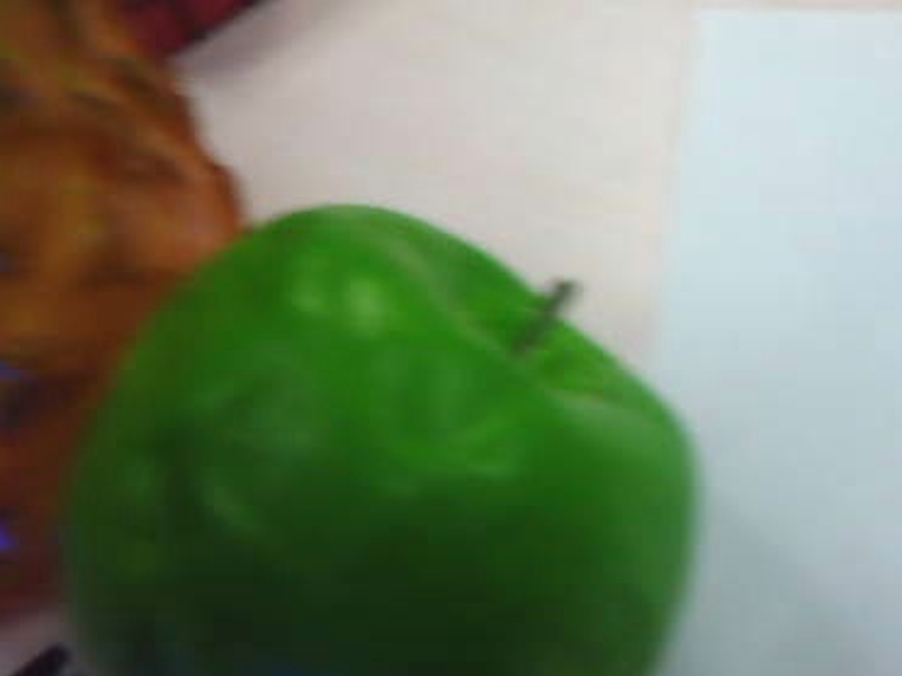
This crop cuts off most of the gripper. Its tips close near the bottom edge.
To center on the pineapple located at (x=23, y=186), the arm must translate left.
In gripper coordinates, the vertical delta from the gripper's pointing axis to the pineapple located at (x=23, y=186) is 0.6 in up.
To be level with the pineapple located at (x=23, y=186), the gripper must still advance 2.2 in.
